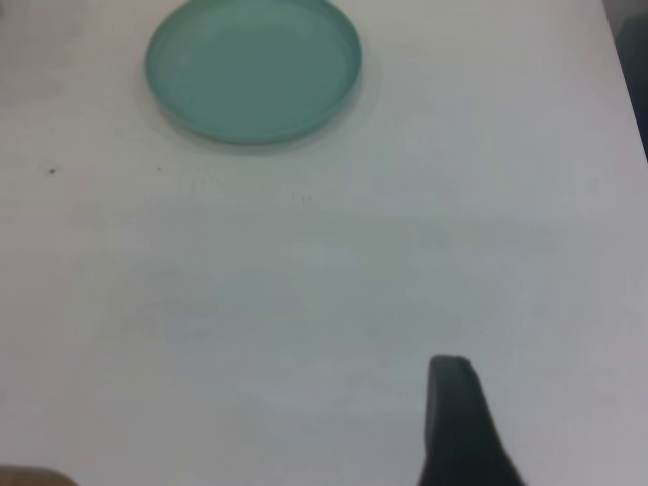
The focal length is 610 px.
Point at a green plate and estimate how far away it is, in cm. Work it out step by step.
Pixel: (246, 71)
Edge pixels: (146, 71), (358, 71)
Apparent size = 358 - 146 = 212 px
Actual size ≈ 19.9 cm
Distance = focal length · actual size / apparent size = 610 · 19.9 / 212 = 57.3 cm
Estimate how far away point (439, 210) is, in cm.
51.7
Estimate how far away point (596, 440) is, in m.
0.420
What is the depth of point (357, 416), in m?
0.431
